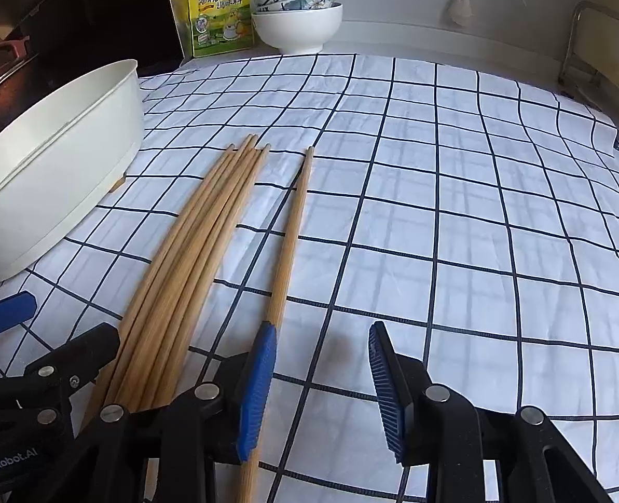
Range to the spot at pixel [143, 242]?
1) 18.6 centimetres 2) 10.5 centimetres
1
Range to the spot at pixel [380, 254]?
1) 16.5 centimetres 2) 9.2 centimetres 3) 29.8 centimetres 4) 53.7 centimetres
1
Tell me the distance from the viewpoint to the spot at pixel [530, 403].
1) 31.2 centimetres 2) 10.4 centimetres 3) 6.0 centimetres 4) 18.0 centimetres
2
which one is more distant the spot at pixel [464, 399] or the spot at pixel [539, 119]
1) the spot at pixel [464, 399] 2) the spot at pixel [539, 119]
2
distance the spot at pixel [539, 119] and the spot at pixel [464, 399]
1) 32.1 centimetres 2) 16.8 centimetres
1
I want to know how far the spot at pixel [222, 86] is from the camera.
1) 60.0 centimetres 2) 34.0 centimetres
2
